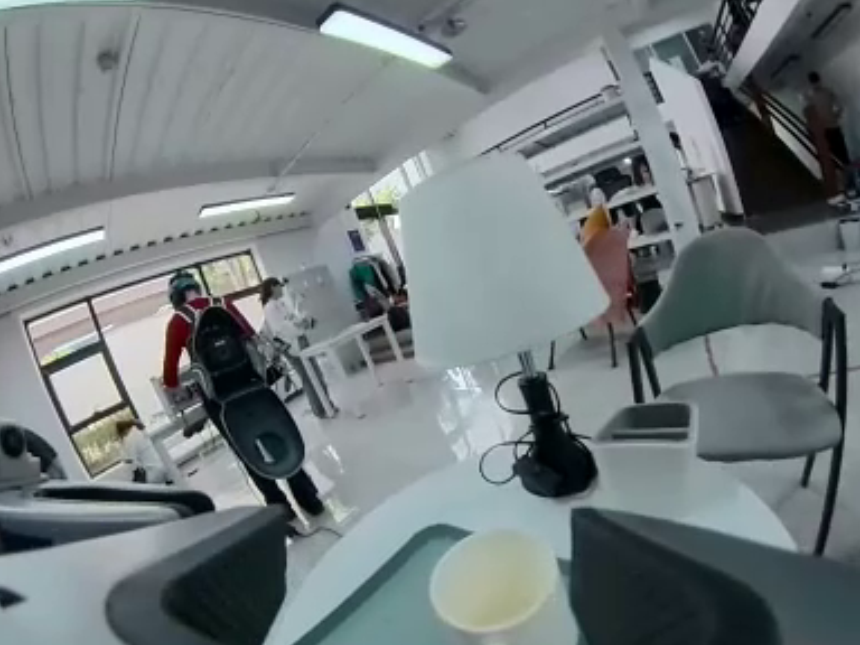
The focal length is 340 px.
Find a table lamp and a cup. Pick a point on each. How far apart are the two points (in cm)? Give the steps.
Table lamp: at (502, 276), depth ≈ 26.7 cm
Cup: at (496, 587), depth ≈ 18.0 cm
Difference in the image plane ≈ 20.6 cm
Depth difference = 26.7 - 18.0 = 8.7 cm
Distance = sqrt(difference in the image plane^2 + depth difference^2) = sqrt(20.6^2 + 8.7^2) = 22.4 cm
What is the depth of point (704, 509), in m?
0.236
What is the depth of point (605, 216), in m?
1.994
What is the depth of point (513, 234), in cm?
26.8
